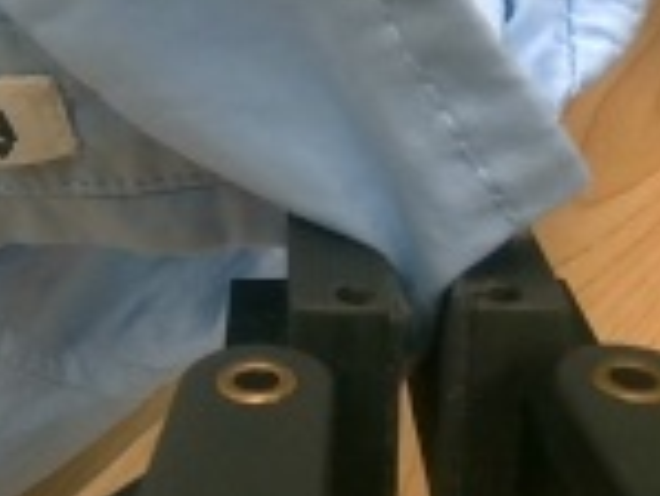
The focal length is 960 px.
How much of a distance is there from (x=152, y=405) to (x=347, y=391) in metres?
0.097

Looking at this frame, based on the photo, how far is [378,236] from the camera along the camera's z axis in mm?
92

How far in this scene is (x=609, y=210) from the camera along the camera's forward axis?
0.217 meters

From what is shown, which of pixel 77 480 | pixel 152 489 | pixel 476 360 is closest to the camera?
pixel 152 489

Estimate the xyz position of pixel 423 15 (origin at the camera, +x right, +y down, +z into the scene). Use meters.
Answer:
(0.008, -0.021, 0.084)

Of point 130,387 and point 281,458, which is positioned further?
point 130,387

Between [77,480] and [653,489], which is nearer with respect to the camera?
[653,489]

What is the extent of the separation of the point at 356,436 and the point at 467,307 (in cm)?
1.4

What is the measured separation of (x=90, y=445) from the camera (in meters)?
0.169

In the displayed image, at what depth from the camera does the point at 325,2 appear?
8.5 cm

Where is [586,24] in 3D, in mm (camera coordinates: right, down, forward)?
(26, -23, 97)

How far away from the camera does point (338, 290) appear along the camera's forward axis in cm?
8.4

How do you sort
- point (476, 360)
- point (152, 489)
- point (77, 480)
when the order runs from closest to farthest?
point (152, 489), point (476, 360), point (77, 480)

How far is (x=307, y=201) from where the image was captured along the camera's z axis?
3.60 inches

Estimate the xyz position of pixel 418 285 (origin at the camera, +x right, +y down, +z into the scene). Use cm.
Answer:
(0.8, 0.3, 9.3)

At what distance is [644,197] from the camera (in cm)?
22.0

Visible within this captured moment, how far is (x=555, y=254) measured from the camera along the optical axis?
208 millimetres

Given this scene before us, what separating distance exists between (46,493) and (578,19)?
12.0cm

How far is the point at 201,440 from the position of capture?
6.6cm

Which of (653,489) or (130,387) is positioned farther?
(130,387)

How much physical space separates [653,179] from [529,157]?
0.480ft

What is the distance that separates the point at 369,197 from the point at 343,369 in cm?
1.8
